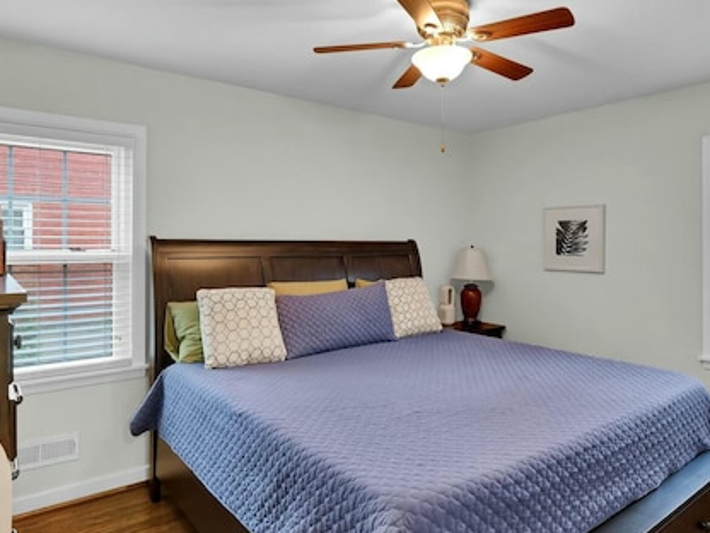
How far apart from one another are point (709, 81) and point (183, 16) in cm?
308

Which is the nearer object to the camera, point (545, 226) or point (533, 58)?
point (533, 58)

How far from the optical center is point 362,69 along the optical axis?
2971mm

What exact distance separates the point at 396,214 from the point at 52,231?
246 centimetres

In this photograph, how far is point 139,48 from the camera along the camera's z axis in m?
2.74

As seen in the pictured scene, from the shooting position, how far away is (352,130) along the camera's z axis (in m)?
3.93

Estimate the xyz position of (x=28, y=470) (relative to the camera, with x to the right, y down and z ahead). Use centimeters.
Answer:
(-168, 105, 277)

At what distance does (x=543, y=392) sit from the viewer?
2.18 metres

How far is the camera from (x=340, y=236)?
390cm

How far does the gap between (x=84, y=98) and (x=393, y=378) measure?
228 cm

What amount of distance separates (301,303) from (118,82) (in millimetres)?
1648

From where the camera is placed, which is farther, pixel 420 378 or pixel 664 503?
pixel 420 378

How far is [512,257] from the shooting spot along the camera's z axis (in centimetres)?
433

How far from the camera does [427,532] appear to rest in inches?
50.0

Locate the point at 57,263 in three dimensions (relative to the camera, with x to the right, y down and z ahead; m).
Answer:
(-1.61, -0.02, 2.86)

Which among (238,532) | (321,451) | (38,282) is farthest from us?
(38,282)

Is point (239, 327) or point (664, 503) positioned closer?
point (664, 503)

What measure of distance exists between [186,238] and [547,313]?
2.82 metres

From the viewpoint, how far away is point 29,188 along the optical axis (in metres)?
2.78

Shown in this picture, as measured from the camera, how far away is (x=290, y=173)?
3627 mm

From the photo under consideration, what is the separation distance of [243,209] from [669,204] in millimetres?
2878

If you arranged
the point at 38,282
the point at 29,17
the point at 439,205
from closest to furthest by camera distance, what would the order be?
the point at 29,17, the point at 38,282, the point at 439,205

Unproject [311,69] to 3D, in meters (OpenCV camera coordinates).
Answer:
(-0.25, -1.18, 2.98)
